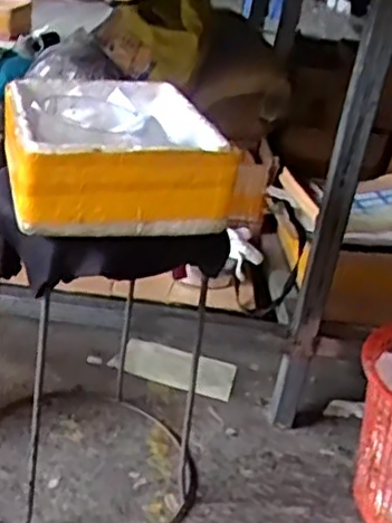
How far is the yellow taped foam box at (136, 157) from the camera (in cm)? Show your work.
Endpoints: (6, 166), (268, 166)
Actual span ≈ 31.4 cm
Apparent span = 268 − 6 = 262 px
Focal length ≈ 720 px
Depth = focal length × actual span ÷ apparent span = 720 × 31.4 ÷ 262 = 86.3 cm
